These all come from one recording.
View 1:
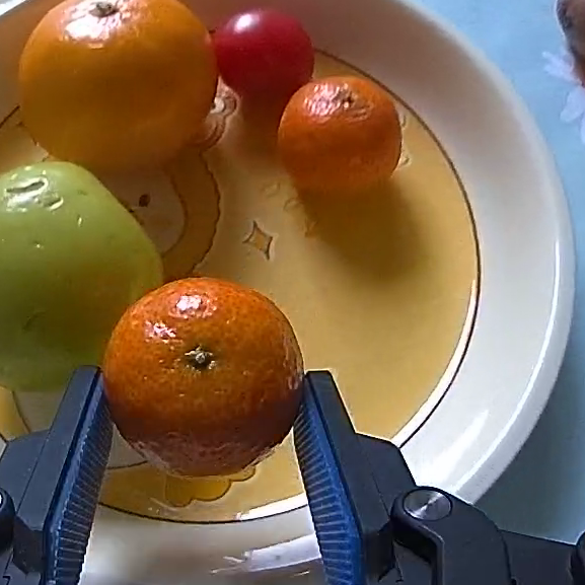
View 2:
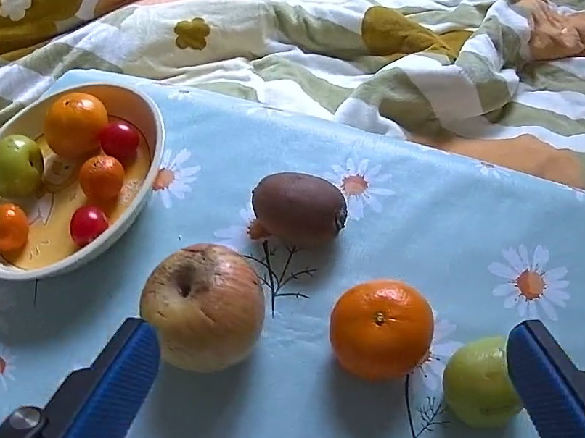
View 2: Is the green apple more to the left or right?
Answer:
Right
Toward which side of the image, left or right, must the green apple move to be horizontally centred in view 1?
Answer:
Right
